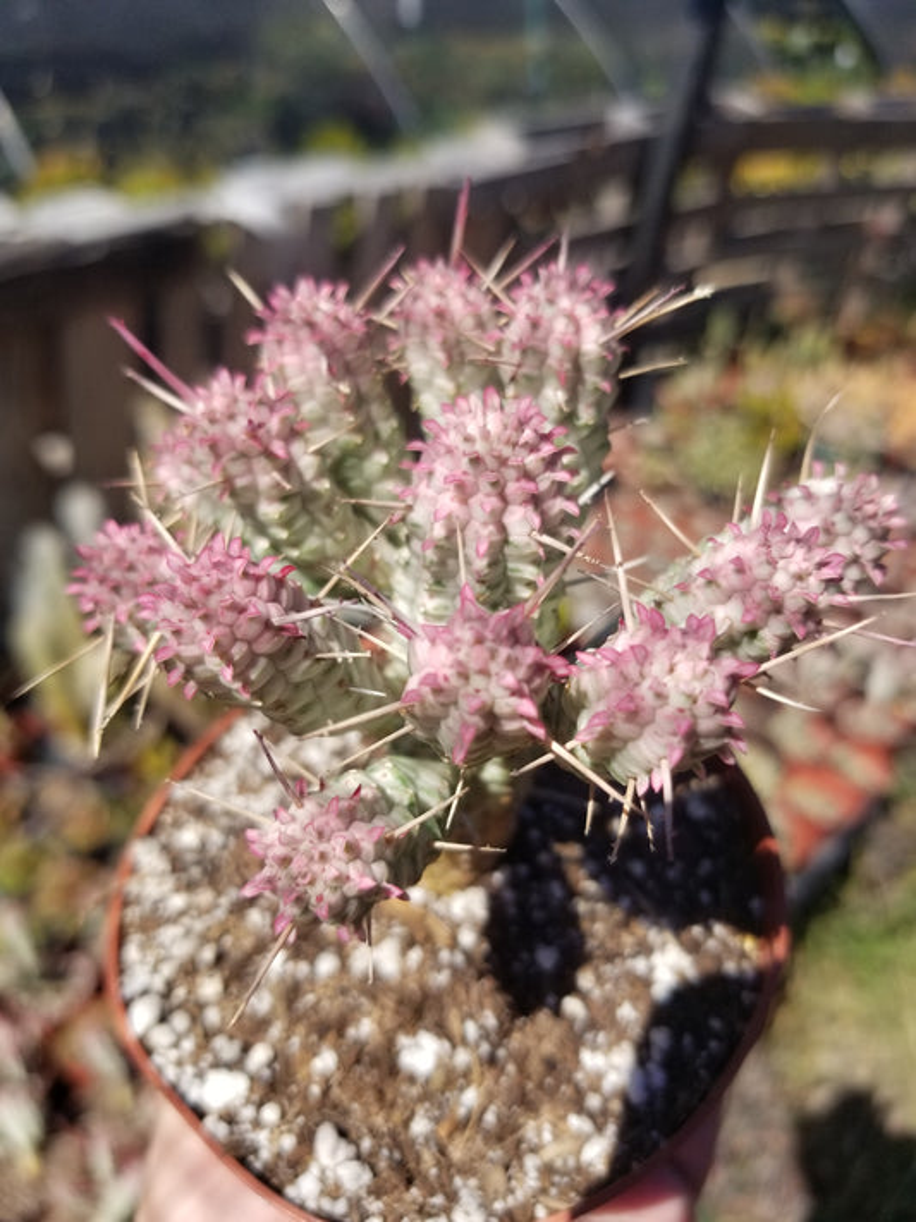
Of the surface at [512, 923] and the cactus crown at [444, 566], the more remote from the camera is the surface at [512, 923].
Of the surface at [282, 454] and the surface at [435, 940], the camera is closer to the surface at [282, 454].
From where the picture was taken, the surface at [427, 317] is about 0.209m away.
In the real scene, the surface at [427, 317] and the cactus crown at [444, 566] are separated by 0.045m, point to point.
